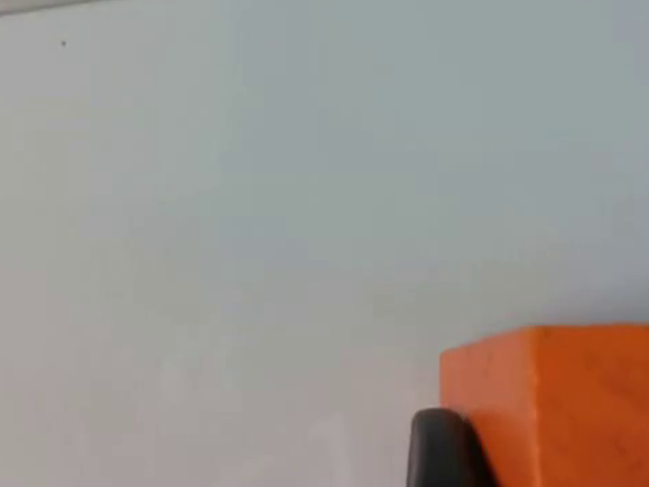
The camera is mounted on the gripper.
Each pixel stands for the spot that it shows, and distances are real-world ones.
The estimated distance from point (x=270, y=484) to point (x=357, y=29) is 9.1 centimeters.
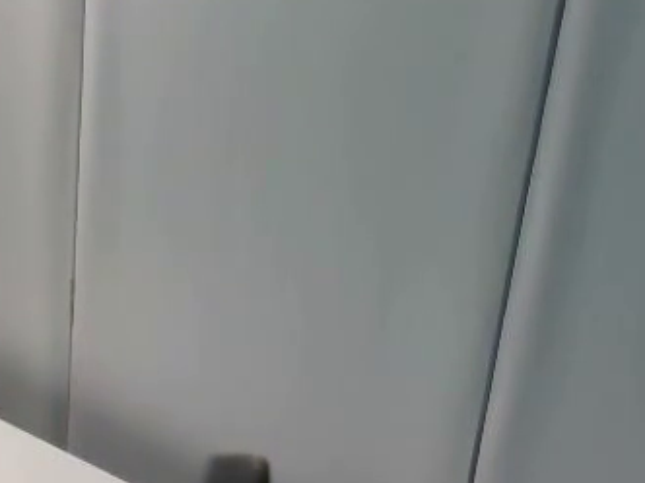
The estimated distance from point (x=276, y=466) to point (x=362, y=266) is 20.5 centimeters.
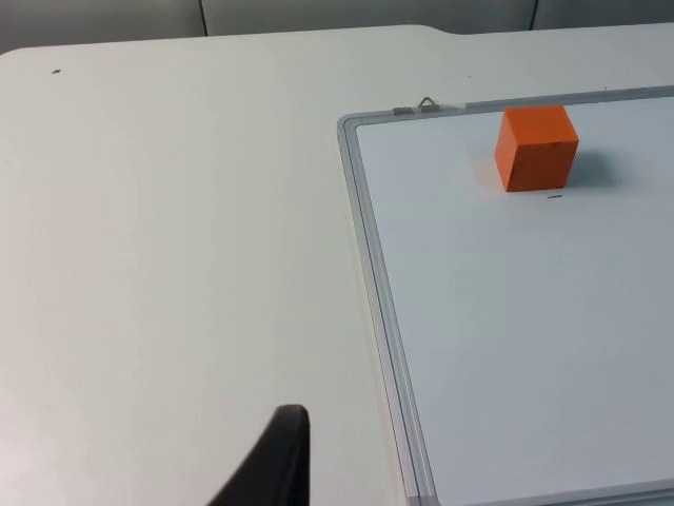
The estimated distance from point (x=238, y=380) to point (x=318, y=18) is 51.7 centimeters.
